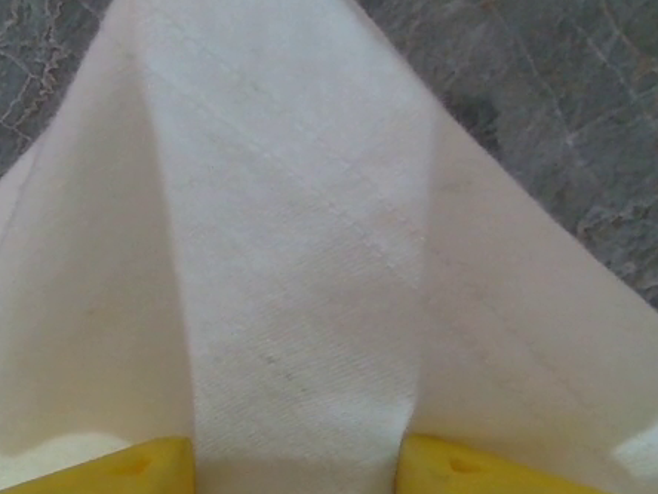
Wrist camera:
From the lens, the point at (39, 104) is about 3.7 inches away.
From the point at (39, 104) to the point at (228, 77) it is 1.3 inches.
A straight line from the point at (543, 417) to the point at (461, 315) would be 0.8 inches long.
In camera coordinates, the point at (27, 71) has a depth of 3.7 inches.
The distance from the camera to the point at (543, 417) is 3.6 inches.
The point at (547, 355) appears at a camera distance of 3.5 inches.
